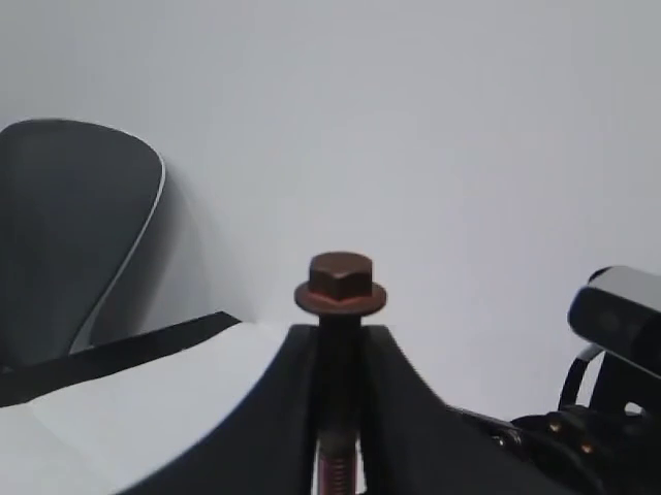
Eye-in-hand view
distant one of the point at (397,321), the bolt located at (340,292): point at (397,321)
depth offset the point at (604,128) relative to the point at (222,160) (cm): -29.3
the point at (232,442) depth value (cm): 7.0
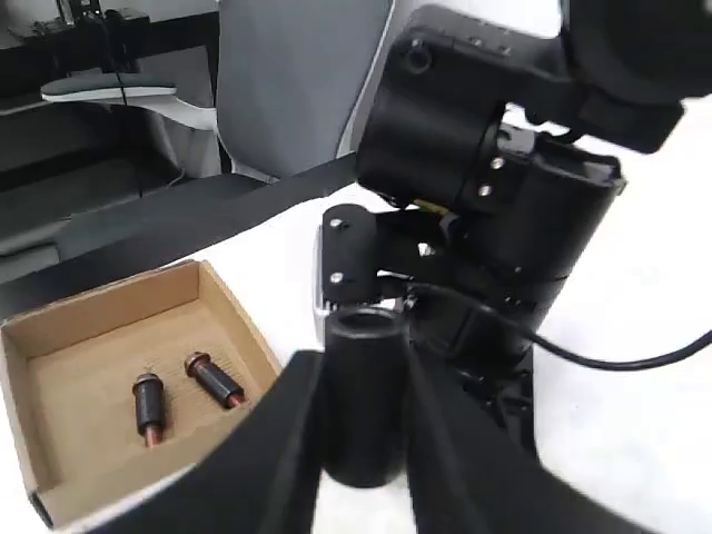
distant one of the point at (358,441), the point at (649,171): point at (649,171)
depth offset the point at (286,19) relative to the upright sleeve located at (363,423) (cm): 87.2
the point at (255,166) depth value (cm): 117.5
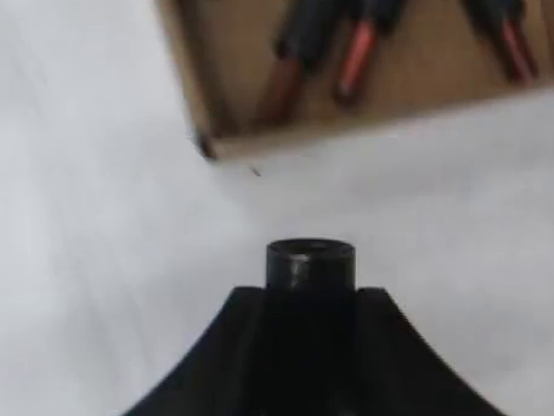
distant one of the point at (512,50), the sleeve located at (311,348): point at (512,50)
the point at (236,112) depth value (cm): 21.6
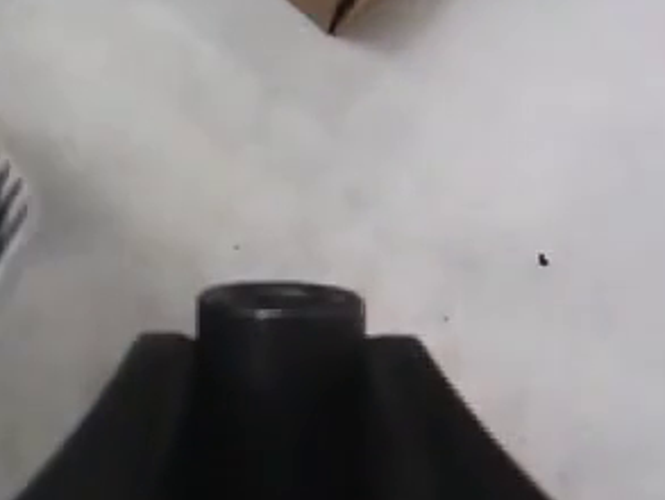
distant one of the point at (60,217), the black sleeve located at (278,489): point at (60,217)
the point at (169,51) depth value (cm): 33.9
